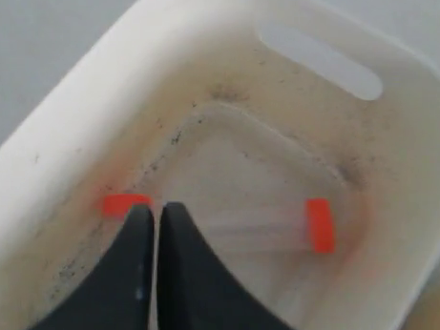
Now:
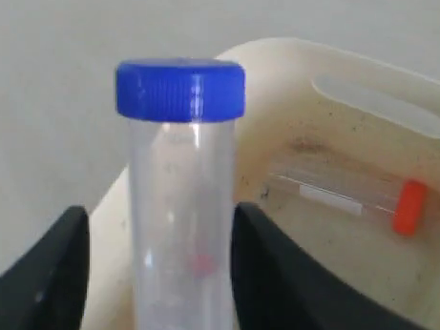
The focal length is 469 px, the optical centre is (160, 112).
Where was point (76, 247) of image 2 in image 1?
on the gripper
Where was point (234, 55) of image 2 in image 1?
out of view
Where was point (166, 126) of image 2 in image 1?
moved
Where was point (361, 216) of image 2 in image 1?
[266, 168]
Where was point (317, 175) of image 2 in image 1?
[230, 124]
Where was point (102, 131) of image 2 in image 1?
out of view
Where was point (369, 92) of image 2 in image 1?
[312, 46]
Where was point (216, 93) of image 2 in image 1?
moved
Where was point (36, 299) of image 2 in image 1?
on the gripper
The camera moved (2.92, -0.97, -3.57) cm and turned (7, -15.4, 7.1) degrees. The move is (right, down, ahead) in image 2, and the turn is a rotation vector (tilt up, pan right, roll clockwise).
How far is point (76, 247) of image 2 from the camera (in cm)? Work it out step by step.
Same point in image 1: it moves with the camera, so can't triangulate
Depth by eye ≈ 10.5 cm
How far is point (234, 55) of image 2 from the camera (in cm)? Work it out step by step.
Same point in image 1: out of view, so can't triangulate
Depth by eye ≈ 29.5 cm
